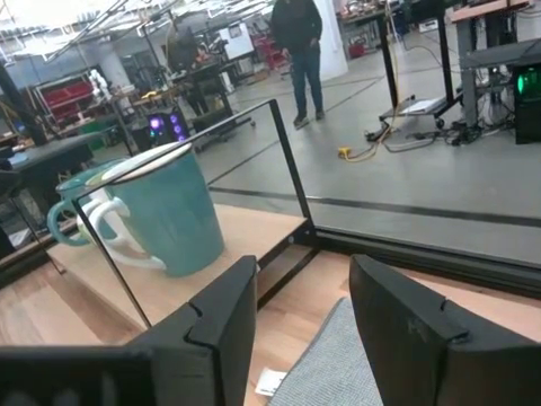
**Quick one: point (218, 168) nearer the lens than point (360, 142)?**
No

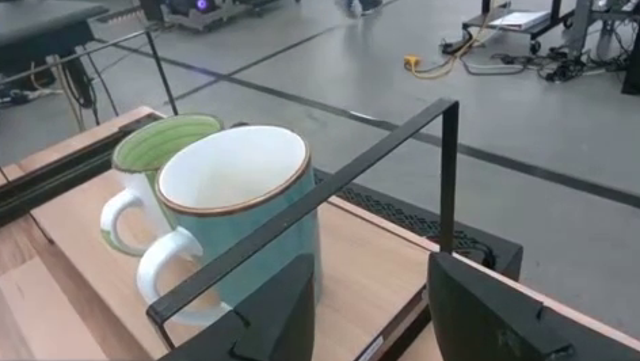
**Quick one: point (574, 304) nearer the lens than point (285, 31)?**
Yes

